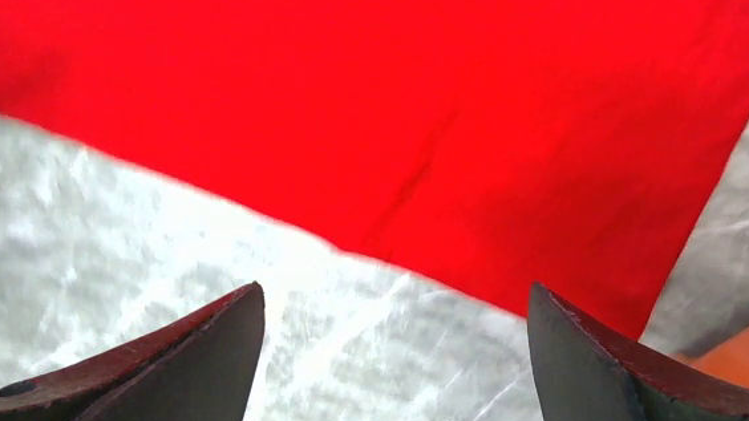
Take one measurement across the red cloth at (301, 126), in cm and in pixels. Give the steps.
Physical size ≈ 31.8 cm
Edges: (43, 126), (744, 126)
Apparent size = 744 - 43 = 701 px
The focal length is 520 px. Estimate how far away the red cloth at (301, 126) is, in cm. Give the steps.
Distance from the camera = focal length × physical size / apparent size = 520 × 31.8 / 701 = 23.6 cm
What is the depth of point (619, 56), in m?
0.21
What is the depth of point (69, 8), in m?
0.23
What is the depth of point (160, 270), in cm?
26.2
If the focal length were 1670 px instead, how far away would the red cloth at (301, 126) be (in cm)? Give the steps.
Distance from the camera = focal length × physical size / apparent size = 1670 × 31.8 / 701 = 75.8 cm
